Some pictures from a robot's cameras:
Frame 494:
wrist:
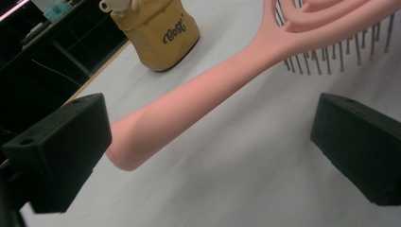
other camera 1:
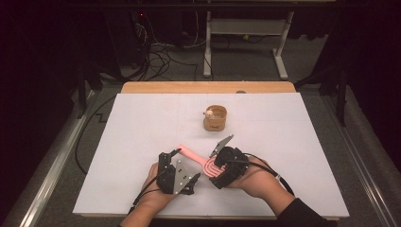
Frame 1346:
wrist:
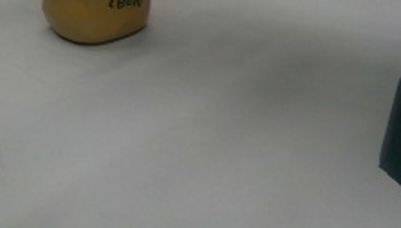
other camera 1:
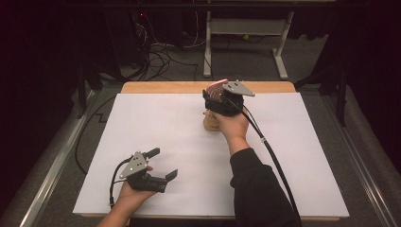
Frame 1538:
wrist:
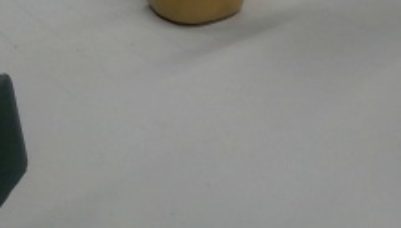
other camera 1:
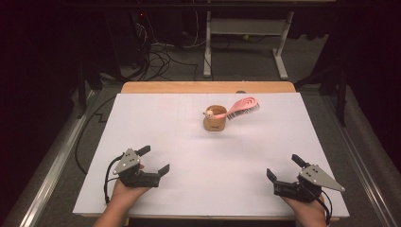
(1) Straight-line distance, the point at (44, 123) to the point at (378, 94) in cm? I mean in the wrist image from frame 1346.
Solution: The distance separating the point at (44, 123) and the point at (378, 94) is roughly 22.3 cm.
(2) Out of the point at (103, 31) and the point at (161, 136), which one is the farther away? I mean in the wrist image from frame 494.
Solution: Comparing the point at (103, 31) with the point at (161, 136), the object at greater depth is the point at (103, 31).
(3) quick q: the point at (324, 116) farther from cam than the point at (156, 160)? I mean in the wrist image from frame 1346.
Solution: yes
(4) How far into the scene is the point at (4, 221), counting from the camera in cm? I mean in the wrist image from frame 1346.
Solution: The camera depth at the point at (4, 221) is 15.6 cm.
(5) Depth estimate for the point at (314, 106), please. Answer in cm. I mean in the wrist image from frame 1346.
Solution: From the lens, the point at (314, 106) is about 26.2 cm away.
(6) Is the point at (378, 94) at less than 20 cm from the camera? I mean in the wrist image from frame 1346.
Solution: no
